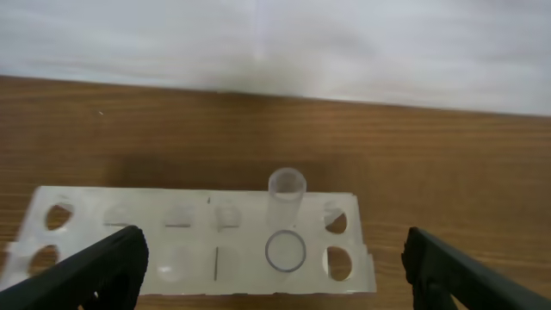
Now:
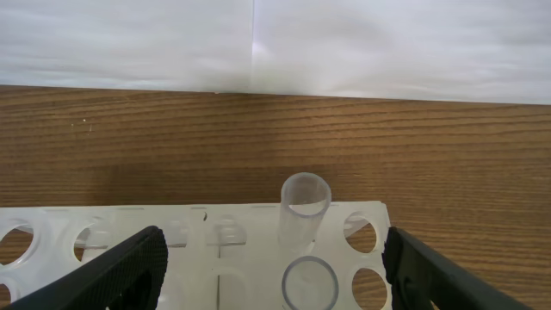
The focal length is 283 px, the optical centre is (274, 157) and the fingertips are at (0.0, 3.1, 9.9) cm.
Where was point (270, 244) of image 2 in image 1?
[261, 225]
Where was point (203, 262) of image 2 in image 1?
[205, 236]
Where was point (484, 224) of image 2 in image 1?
[452, 217]
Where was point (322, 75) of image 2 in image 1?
[316, 80]
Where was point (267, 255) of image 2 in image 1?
[256, 232]
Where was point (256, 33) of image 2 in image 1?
[258, 41]
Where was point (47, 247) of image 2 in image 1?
[83, 220]
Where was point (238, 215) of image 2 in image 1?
[236, 200]
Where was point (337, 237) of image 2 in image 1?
[315, 221]
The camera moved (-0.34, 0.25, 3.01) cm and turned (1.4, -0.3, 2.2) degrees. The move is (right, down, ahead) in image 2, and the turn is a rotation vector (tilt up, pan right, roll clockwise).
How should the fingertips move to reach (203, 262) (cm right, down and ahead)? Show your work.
In image 1: (205, 236)
Lens distortion: small
Corrected for the turn = (205, 236) rotated by (-1.4, 0.3, -2.2) degrees = (209, 246)
Shift in y = 246 − 262 = -16 px
Pixels from centre = 246 − 157 = 89 px
Depth = (focal length × move down − pixels from centre × move ahead) ÷ shift = (283 × 0.25 − 89 × 3.01) ÷ (-16) = (70.75 − 267.89) ÷ (-16) = -197.14 ÷ (-16) = 12.3 cm
Right of the camera = (x − centre x) × depth ÷ focal length = (203 − 274) × 12.3 ÷ 283 = -3.1 cm
Down from the camera = (y − centre y) × depth ÷ focal length = (262 − 157) × 12.3 ÷ 283 = 4.6 cm
From the fingertips = (right, down, depth) − fingertips = (-3.1, 4.6, 12.3) − (0.0, 3.1, 9.9) = (-3.1, 1.5, 2.4) cm
If I closed now, would that point be between the fingertips? no
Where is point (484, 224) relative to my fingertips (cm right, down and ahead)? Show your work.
In image 1: (452, 217)
Lens distortion: small
Corrected for the turn = (452, 217) rotated by (-1.4, 0.3, -2.2) degrees = (457, 217)
Shift in x = 457 − 484 = -27 px
Pixels from centre = 457 − 274 = 183 px
Depth = (focal length × move right − pixels from centre × move ahead) ÷ shift = (283 × (-0.34) − 183 × 3.01) ÷ (-27) = (-96.22 − 550.83) ÷ (-27) = -647.05 ÷ (-27) = 24.0 cm
Right of the camera ≈ 18.0 cm
Down from the camera ≈ 5.7 cm
From the fingertips = (right, down, depth) − fingertips = (18.0, 5.7, 24.0) − (0.0, 3.1, 9.9) = (18.0, 2.6, 14.1) cm
If I closed now, would that point be between the fingertips? no
